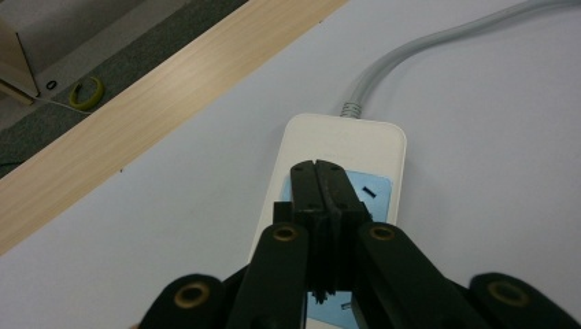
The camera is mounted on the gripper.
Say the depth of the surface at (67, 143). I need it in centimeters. 28.7 cm.
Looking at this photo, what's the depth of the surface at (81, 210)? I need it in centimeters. 22.8 cm.
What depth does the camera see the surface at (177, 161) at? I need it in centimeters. 22.8 cm.
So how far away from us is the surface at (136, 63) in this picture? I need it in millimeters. 1293 mm.
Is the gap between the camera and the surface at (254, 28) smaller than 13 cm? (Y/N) N.
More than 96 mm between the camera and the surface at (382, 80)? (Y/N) Y.
